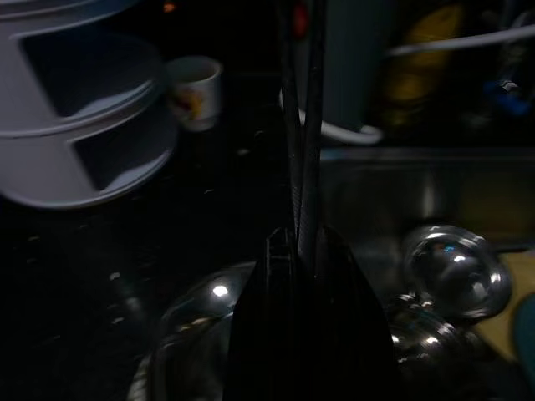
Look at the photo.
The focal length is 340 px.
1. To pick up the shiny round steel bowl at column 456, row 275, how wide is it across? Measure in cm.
Roughly 16.1 centimeters.
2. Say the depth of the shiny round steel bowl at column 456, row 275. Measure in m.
I'd say 0.556 meters.
